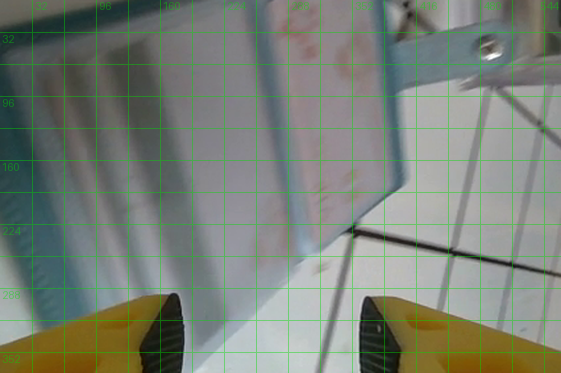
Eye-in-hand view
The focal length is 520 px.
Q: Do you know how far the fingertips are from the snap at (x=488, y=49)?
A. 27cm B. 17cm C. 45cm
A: B
